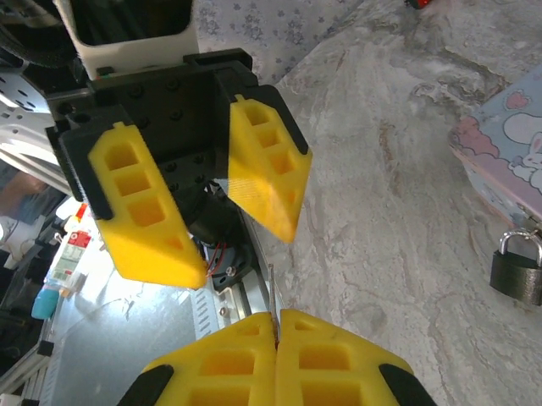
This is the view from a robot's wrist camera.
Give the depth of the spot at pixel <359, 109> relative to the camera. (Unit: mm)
453
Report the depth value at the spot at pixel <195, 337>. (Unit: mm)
419
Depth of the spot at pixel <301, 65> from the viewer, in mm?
635
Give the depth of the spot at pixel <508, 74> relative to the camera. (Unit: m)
0.333
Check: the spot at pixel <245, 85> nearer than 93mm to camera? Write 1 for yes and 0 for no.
0
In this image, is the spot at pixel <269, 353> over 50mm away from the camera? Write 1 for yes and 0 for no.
1
